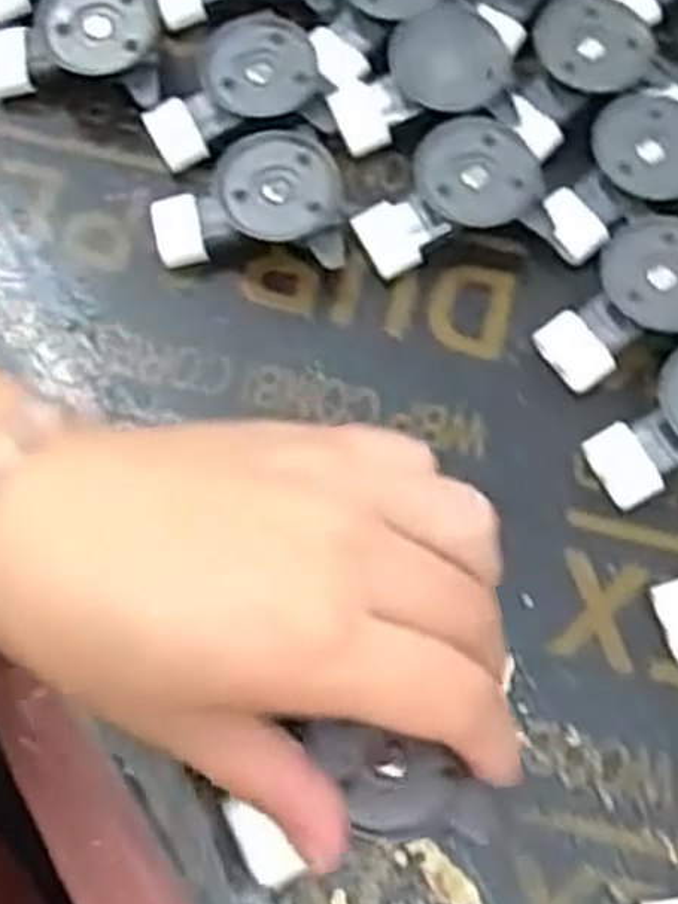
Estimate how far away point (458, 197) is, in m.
0.421
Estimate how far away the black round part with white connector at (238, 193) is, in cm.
42.9
